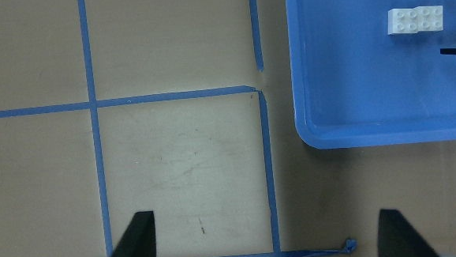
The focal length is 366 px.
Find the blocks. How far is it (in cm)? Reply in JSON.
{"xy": [416, 21], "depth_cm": 47.5}
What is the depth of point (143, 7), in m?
0.511
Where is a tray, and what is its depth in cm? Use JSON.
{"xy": [364, 90], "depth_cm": 50.2}
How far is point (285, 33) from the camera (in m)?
0.503
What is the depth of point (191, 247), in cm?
52.2
